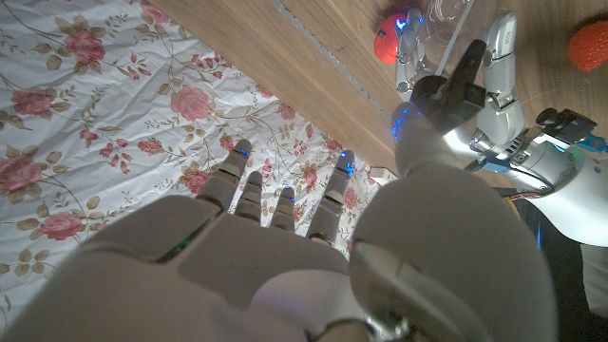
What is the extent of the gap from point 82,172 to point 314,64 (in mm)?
496

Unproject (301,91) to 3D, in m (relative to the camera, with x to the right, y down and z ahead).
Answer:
(-0.016, -0.215, 0.569)

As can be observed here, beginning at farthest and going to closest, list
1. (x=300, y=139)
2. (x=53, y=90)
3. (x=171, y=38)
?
(x=300, y=139) → (x=171, y=38) → (x=53, y=90)

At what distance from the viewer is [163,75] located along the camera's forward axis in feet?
1.560

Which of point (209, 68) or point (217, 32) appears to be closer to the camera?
point (217, 32)

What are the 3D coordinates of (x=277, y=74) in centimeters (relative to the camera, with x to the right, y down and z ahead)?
(-7.4, -24.0, 53.2)

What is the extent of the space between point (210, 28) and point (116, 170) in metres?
0.337

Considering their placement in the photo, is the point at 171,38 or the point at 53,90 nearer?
the point at 53,90

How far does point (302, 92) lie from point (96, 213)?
1.674ft

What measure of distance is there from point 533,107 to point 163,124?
73.0 centimetres

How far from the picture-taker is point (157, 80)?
1.539 feet

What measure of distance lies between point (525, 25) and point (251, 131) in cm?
54.3

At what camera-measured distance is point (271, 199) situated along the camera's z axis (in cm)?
62.3

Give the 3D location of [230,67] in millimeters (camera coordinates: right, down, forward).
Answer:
(-202, -268, 558)

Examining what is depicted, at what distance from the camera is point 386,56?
0.311 metres

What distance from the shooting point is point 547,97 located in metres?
0.349

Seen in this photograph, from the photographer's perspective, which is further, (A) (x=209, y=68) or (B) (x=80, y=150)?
(A) (x=209, y=68)

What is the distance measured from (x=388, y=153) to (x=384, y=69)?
0.379 metres

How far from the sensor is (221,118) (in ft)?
1.820

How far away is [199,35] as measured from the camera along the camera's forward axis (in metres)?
0.495

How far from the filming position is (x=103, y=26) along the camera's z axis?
0.417 m

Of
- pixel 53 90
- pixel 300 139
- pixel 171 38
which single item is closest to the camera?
pixel 53 90

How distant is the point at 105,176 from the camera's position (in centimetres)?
42.3
